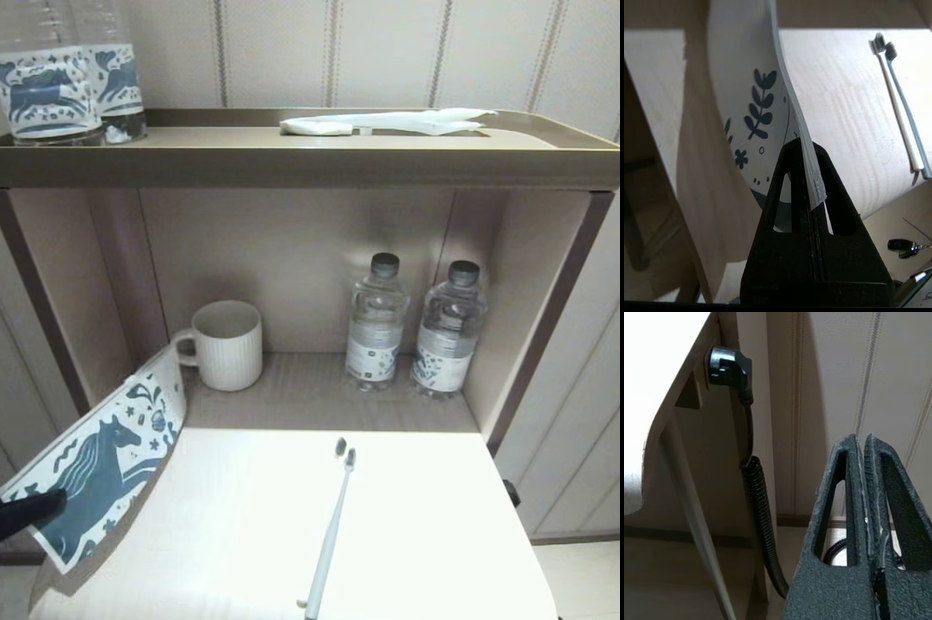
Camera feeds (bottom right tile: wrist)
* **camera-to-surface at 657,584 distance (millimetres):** 1058
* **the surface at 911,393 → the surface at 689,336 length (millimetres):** 489
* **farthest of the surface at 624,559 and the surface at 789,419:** surface at 624,559
